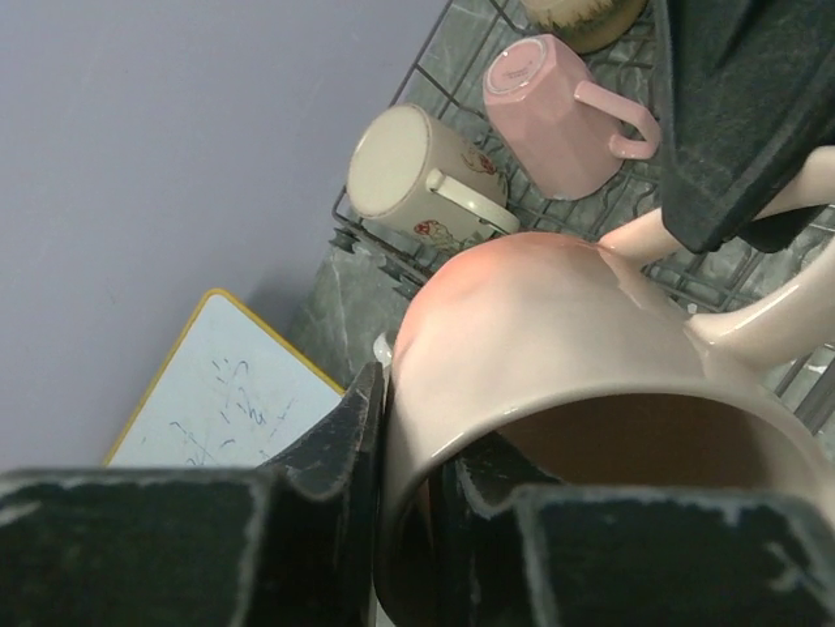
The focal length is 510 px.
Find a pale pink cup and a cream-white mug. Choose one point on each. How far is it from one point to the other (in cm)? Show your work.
Pale pink cup: pixel (555, 118), depth ≈ 35.6 cm
Cream-white mug: pixel (422, 182), depth ≈ 39.9 cm
Difference in the image plane ≈ 9.9 cm
Depth difference = 39.9 - 35.6 = 4.3 cm
Straight-line distance = √(difference in the image plane² + depth difference²) = √(9.9² + 4.3²) = 10.8 cm
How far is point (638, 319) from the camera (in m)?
0.093
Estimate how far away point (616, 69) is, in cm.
44.7
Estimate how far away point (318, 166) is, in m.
0.623
